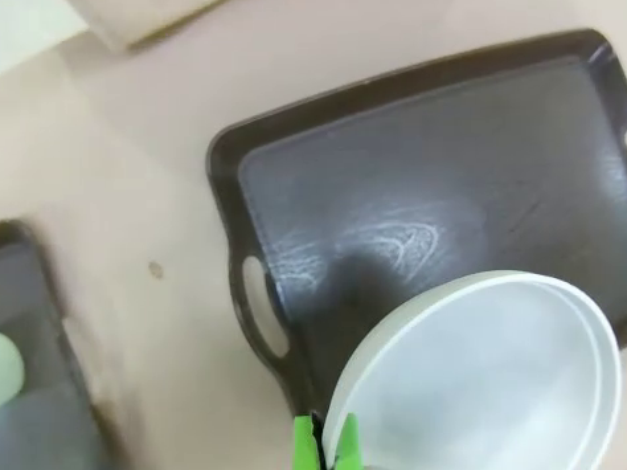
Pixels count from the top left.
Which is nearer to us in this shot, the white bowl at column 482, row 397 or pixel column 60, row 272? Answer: white bowl at column 482, row 397
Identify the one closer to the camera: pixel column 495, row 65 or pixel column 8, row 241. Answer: pixel column 8, row 241
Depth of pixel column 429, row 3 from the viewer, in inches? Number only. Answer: 16.5
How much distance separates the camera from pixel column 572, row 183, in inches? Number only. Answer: 16.4
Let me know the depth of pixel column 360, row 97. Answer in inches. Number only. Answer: 15.7
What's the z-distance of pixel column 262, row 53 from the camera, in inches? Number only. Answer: 15.5
